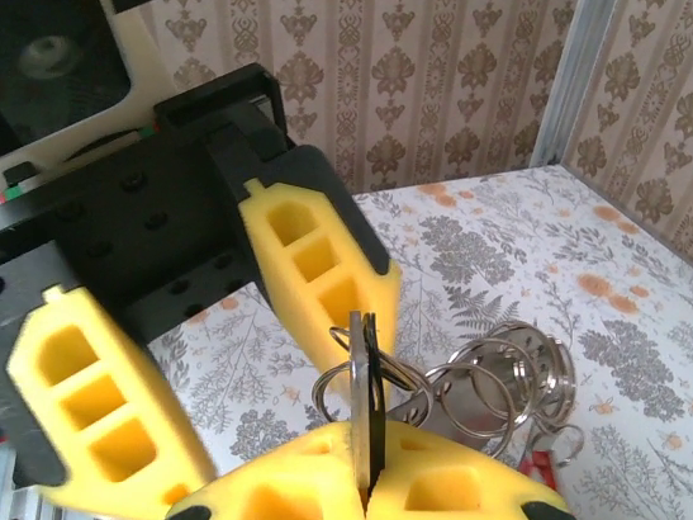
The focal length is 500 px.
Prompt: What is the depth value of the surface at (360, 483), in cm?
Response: Around 6.8 cm.

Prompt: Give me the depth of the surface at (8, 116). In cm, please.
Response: The surface at (8, 116) sits about 9.5 cm away.

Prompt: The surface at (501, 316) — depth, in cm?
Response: Its depth is about 56.3 cm.

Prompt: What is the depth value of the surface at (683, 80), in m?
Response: It's about 0.655 m away.

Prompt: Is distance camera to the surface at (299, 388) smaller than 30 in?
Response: yes

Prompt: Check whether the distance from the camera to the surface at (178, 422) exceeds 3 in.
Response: yes

